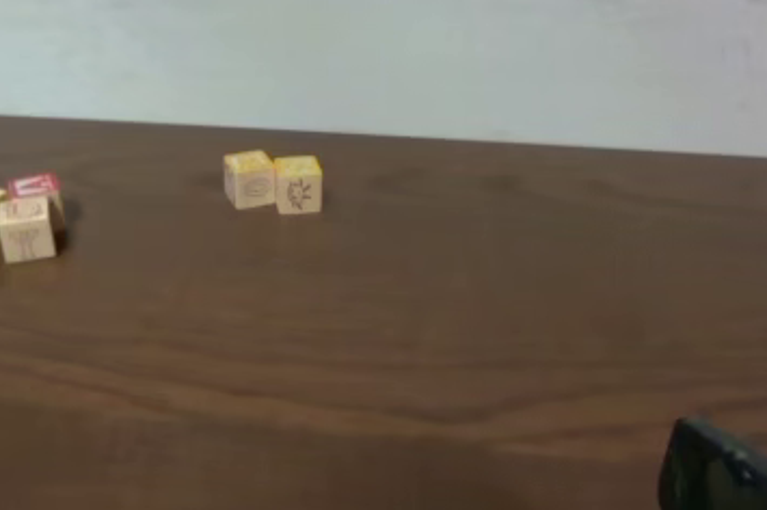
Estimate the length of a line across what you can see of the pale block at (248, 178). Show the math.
True size ~ 3.8 cm
Edges: (248, 152), (248, 206)
Size in the image = 206 - 152 = 54 px
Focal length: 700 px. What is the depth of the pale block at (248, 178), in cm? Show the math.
Distance = focal length * true size / size in the image = 700 * 3.8 / 54 = 49.3 cm
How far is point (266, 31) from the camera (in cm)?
57.1
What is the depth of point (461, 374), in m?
0.352
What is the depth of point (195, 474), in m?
0.298
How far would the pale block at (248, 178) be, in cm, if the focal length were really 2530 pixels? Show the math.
Distance = focal length * true size / size in the image = 2530 * 3.8 / 54 = 178.0 cm
